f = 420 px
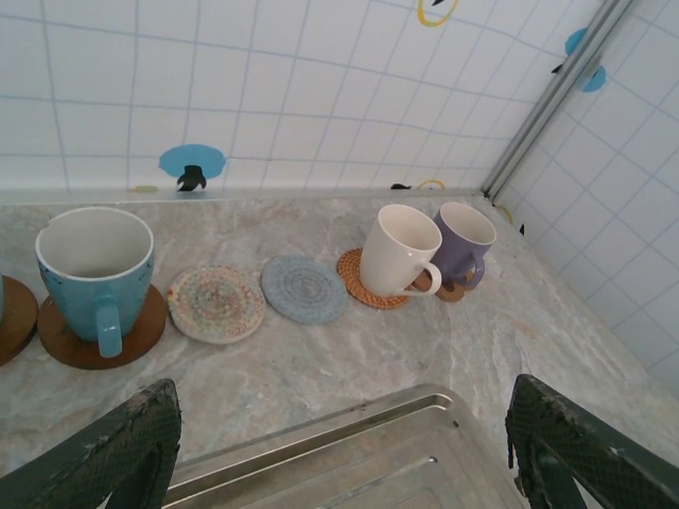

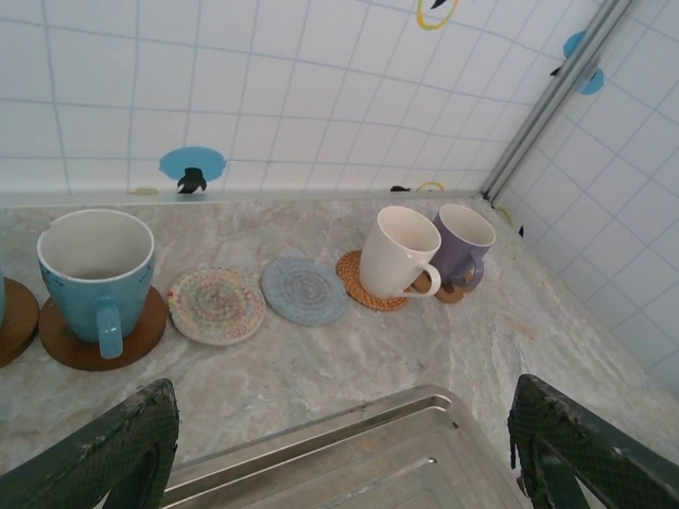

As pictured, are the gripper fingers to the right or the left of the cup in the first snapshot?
right
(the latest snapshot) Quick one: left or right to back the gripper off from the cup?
right
